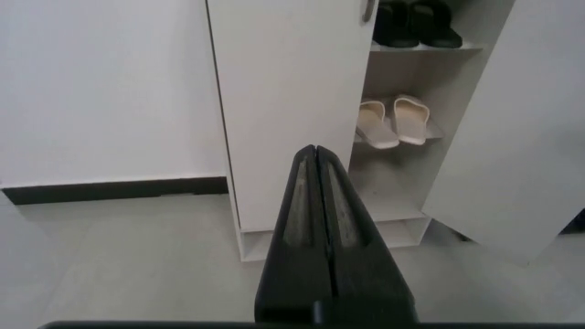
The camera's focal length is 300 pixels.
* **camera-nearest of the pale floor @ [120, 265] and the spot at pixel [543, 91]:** the spot at pixel [543, 91]
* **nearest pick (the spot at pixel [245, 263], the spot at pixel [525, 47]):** the spot at pixel [525, 47]
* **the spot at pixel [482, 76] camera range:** 555 millimeters
